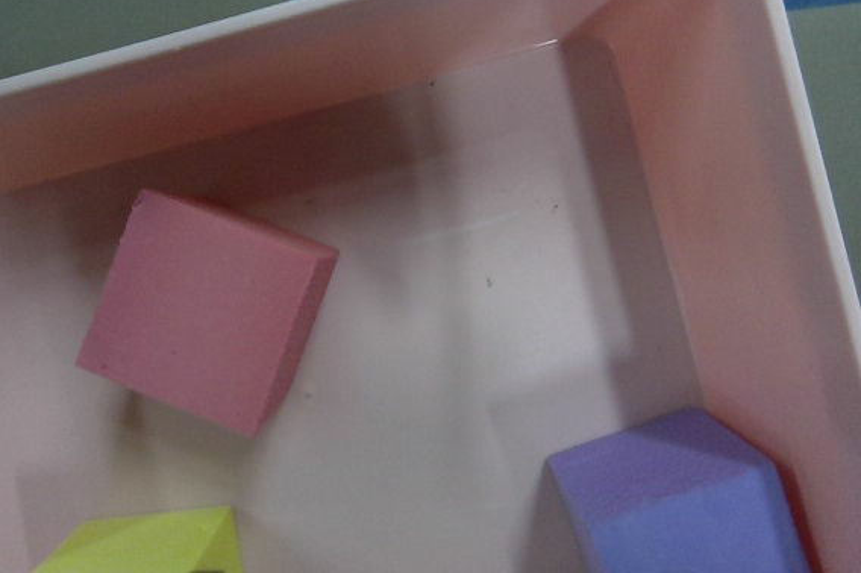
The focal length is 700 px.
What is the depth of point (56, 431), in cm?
28.9
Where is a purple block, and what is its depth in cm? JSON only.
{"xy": [679, 513], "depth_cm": 21.6}
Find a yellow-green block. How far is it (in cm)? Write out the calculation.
Pixel: (140, 544)
Opposite edges: (65, 539), (237, 539)
Apparent size = 237 − 65 = 172 px
True size ≈ 6.6 cm
Depth = focal length × true size / apparent size = 700 × 6.6 / 172 = 26.9 cm
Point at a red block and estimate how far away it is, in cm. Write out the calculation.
Pixel: (200, 308)
Opposite edges: (173, 404), (240, 218)
Apparent size = √((240 − 173)² + (404 − 218)²) = 198 px
True size ≈ 6.4 cm
Depth = focal length × true size / apparent size = 700 × 6.4 / 198 = 22.6 cm
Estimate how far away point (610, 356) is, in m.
0.277
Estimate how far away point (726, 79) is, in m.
0.203
